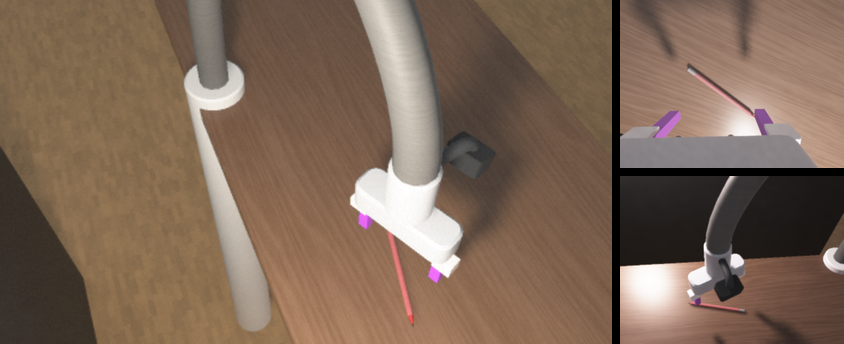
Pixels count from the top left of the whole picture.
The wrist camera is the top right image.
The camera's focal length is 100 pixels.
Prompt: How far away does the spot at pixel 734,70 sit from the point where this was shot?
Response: 17.5 cm.

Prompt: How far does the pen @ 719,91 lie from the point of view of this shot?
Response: 17.5 cm.

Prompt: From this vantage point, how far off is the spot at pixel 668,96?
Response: 18.3 cm.

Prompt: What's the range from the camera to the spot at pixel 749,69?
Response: 17.5 cm.

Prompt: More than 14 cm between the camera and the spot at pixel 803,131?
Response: Yes.

